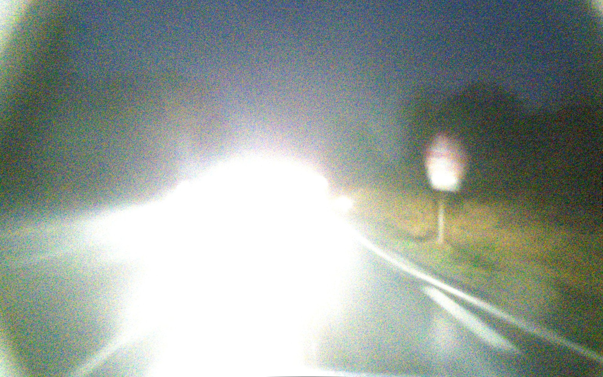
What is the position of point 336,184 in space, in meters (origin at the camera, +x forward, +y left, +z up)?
(77.19, -4.53, 0.20)

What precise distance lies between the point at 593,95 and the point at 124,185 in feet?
92.4

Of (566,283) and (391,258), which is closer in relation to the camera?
(566,283)

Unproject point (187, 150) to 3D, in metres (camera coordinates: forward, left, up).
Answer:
(35.79, 8.43, 2.36)

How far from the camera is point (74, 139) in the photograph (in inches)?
1244

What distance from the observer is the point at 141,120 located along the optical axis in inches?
2002

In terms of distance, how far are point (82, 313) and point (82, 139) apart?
28446mm

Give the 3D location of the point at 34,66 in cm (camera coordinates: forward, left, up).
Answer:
(3900, 2090, 874)

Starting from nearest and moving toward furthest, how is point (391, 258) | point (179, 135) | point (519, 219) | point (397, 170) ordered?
point (391, 258) → point (397, 170) → point (519, 219) → point (179, 135)

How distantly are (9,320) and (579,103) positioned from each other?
13.4m

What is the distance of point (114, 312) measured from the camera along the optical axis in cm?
635

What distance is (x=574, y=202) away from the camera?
43.9ft

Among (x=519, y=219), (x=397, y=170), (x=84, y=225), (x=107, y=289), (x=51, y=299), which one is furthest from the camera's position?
(x=84, y=225)

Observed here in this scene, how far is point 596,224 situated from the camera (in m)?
12.2

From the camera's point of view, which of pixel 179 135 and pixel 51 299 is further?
pixel 179 135

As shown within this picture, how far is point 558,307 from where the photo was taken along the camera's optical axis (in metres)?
6.97

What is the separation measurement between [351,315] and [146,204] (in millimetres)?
29791

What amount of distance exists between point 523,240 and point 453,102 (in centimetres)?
4433

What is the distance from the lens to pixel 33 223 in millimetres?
21126

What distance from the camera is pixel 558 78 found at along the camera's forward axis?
43.4 feet

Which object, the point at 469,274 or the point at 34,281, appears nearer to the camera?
the point at 34,281

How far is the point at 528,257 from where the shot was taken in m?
12.2

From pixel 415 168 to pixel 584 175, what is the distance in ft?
14.0
